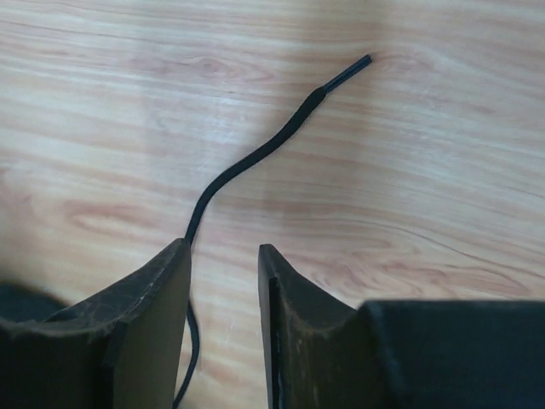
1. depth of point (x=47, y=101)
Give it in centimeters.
Somewhere near 15.0 centimeters.
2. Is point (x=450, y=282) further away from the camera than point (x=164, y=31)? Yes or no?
yes
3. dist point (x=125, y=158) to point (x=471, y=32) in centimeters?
My estimate is 13.5 centimeters.
